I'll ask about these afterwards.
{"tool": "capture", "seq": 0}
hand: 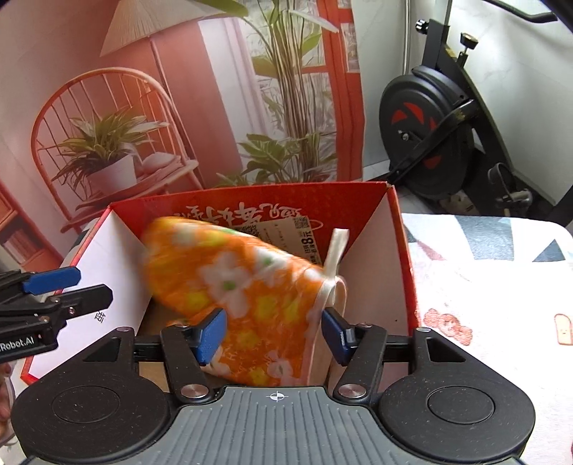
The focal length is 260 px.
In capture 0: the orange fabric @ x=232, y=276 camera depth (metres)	0.20
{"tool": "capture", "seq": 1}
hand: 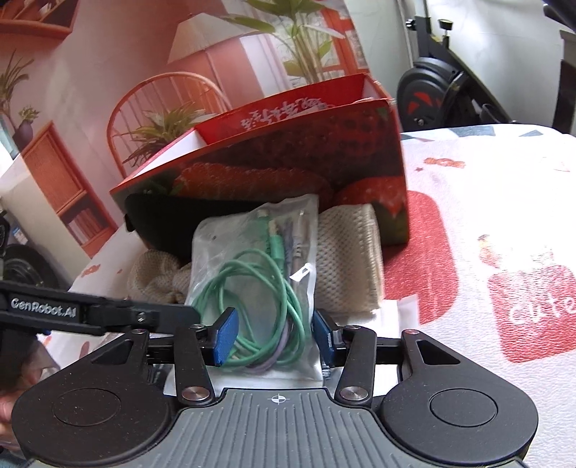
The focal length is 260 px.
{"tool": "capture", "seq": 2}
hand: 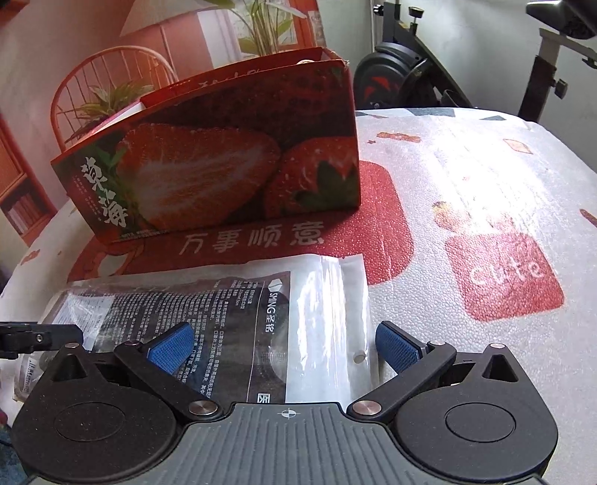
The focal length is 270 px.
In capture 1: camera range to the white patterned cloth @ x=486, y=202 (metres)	0.22
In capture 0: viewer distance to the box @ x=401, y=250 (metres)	0.16
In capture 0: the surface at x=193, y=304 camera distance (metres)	0.23
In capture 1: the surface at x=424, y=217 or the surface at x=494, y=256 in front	surface at x=494, y=256
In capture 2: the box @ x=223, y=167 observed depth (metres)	0.22
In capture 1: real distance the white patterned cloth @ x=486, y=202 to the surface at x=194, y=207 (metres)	0.30
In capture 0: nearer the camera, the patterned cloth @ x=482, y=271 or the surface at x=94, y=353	surface at x=94, y=353
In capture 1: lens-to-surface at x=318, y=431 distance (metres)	0.04
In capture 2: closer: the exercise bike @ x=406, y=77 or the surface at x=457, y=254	surface at x=457, y=254
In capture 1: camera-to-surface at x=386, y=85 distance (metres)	1.05
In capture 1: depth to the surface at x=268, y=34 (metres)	0.62
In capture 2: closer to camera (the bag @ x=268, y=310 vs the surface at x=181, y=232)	bag @ x=268, y=310
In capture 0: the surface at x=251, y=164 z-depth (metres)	0.72
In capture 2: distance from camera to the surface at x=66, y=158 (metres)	0.21
